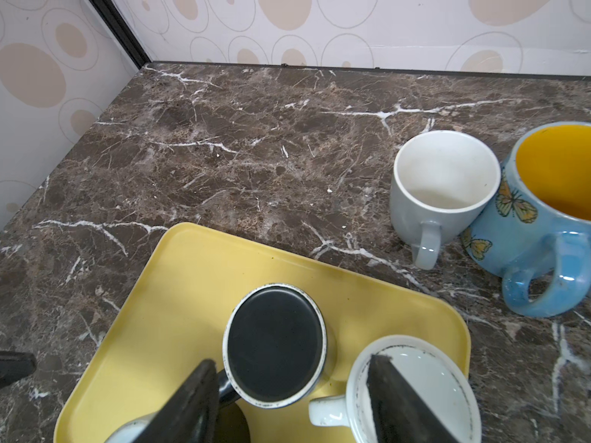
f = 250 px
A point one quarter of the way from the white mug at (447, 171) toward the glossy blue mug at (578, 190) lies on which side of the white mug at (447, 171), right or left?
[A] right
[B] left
[A]

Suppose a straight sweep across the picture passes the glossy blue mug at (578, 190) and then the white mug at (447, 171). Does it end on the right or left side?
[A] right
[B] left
[B]

